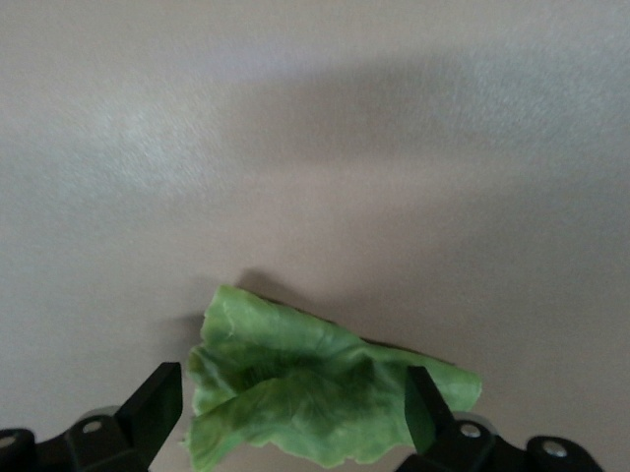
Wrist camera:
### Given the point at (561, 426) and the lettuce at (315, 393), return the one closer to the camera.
the lettuce at (315, 393)

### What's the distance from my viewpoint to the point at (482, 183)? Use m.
approx. 0.138 metres

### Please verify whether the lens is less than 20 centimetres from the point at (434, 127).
yes

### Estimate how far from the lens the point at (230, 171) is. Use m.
approx. 0.137 metres

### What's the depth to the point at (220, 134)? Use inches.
approx. 5.3 inches

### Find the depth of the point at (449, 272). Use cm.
approx. 14.8 centimetres

